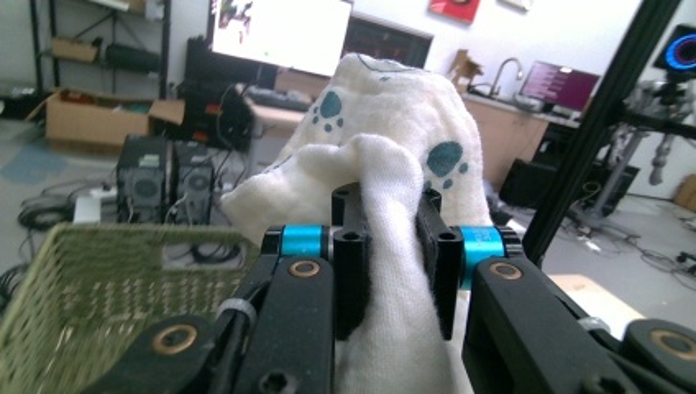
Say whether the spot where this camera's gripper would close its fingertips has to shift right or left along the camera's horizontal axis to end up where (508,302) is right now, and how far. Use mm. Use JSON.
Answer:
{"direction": "right", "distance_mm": 17}

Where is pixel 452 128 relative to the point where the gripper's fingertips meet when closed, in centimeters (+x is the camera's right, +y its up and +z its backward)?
(3.1, 3.3, -2.9)

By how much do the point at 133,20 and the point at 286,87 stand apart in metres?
1.562

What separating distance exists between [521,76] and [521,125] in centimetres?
62.5

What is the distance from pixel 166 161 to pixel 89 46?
165.3 centimetres

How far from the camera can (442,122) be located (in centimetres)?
14.2

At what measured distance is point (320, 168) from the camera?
0.431ft

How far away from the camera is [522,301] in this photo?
0.062 metres

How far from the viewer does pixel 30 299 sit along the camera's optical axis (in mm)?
246

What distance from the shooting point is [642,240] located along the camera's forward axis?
3.199 meters

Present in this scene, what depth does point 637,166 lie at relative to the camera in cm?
375.4

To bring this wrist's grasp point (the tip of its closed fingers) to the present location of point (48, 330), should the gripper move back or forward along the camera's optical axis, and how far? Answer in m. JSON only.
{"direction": "forward", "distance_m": 0.185}

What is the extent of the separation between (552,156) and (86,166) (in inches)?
146.93

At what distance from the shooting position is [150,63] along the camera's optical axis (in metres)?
2.552

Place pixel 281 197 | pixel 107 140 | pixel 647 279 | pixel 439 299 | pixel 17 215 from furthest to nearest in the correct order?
pixel 647 279, pixel 107 140, pixel 17 215, pixel 281 197, pixel 439 299

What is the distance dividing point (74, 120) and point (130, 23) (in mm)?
918

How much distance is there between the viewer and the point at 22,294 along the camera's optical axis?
0.767 feet

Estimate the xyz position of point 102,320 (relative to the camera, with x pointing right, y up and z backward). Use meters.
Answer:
(-0.244, -0.125, -0.352)

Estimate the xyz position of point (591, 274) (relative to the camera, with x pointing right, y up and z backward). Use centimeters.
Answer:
(162.2, -52.5, -233.3)

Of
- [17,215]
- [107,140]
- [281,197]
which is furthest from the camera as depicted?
[107,140]

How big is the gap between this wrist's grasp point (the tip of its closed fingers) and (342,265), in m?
0.035

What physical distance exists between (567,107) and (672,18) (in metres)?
2.709

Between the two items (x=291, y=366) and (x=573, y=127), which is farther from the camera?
(x=573, y=127)

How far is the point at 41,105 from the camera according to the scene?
2264 millimetres

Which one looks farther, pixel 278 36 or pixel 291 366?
pixel 278 36

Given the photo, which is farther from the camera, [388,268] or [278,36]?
[278,36]

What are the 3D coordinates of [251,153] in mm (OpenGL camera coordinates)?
(-488, 217, -1832)
